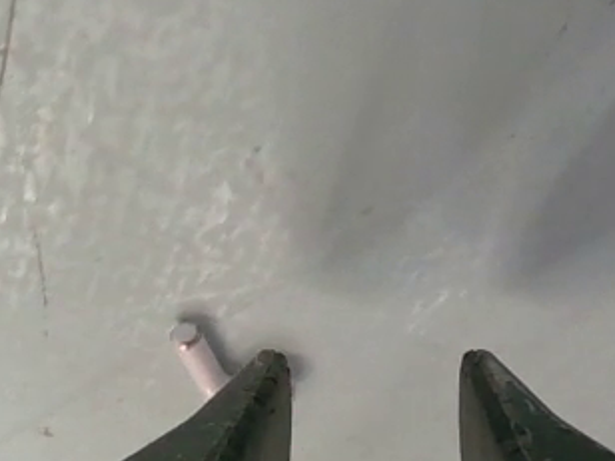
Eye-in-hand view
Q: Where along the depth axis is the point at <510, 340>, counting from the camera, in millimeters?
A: 165 mm
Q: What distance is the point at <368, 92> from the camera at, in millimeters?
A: 124 mm
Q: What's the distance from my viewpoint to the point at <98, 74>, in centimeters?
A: 12.7 cm
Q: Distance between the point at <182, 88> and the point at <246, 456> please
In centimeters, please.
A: 5.4 cm
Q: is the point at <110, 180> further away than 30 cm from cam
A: no
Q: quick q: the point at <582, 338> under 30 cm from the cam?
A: yes
